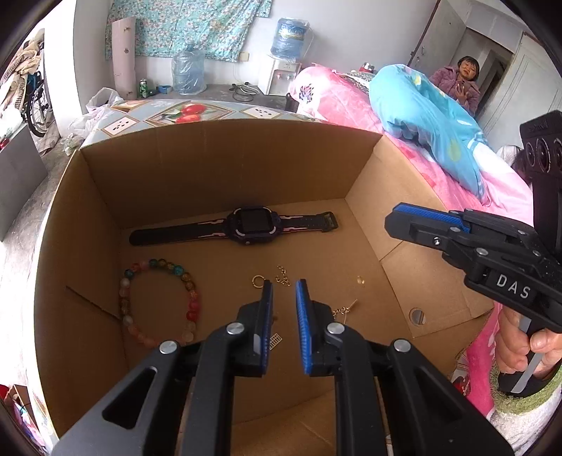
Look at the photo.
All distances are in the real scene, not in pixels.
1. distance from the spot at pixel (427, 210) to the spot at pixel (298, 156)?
approximately 5.0 in
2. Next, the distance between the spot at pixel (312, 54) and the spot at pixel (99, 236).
approximately 83.7 in
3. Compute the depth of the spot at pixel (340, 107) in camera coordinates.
approximately 19.7 in
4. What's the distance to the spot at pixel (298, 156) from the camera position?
approximately 7.8 in
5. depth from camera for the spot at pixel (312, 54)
approximately 55.6 in
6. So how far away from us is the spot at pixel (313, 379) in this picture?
approximately 6.3 in
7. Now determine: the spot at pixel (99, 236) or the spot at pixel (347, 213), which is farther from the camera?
the spot at pixel (347, 213)
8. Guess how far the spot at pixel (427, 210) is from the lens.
approximately 4.9 in
